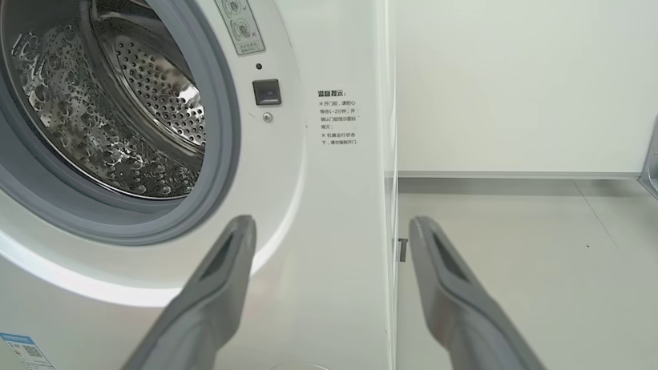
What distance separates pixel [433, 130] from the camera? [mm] Depth: 898 millimetres.
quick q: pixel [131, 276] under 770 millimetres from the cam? Yes.
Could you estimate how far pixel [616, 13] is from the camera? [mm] Around 716 millimetres.
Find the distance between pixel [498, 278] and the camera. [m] Depth: 0.721 metres.
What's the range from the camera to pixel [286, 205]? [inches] About 13.9 inches from the camera.
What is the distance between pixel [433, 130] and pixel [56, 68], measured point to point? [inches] Somewhere around 28.3 inches.
